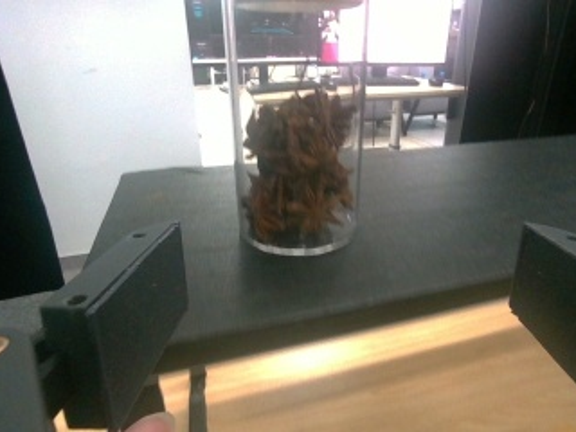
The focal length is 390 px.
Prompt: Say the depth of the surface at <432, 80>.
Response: 1.57 metres.

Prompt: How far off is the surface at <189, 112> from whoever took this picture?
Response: 1.74 metres.

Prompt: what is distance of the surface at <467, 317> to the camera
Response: 0.35 metres.

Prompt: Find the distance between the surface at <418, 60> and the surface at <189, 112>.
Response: 1.02 metres.

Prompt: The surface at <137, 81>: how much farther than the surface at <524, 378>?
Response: 1.33 metres.

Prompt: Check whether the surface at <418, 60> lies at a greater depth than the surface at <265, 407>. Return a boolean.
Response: True

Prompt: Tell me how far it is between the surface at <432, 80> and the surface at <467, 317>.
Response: 1.45 metres.

